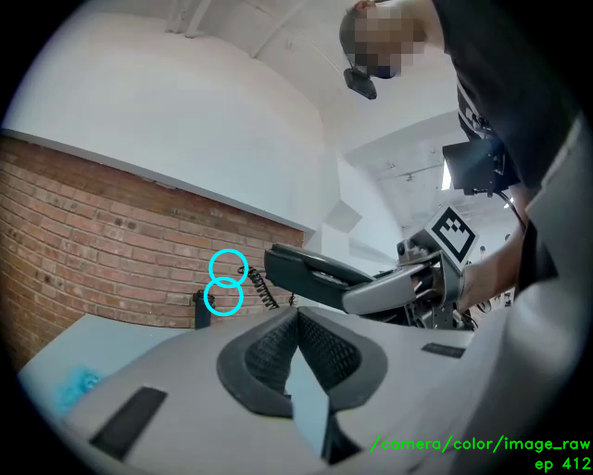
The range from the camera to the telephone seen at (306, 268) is 0.159 m.
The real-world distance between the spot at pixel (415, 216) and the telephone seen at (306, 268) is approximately 5.695 m.
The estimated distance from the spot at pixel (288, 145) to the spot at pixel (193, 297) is 1.147 m.
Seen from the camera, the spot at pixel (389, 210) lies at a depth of 3.274 m.
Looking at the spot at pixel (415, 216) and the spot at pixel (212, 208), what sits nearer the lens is the spot at pixel (212, 208).
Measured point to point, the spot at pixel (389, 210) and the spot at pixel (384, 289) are 4.027 m apart.
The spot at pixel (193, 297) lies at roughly 0.517 m from the camera.
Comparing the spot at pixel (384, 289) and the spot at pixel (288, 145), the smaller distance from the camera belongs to the spot at pixel (384, 289).
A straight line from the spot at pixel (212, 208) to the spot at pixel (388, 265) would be 3.668 m long.
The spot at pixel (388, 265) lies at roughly 2.994 m from the camera.
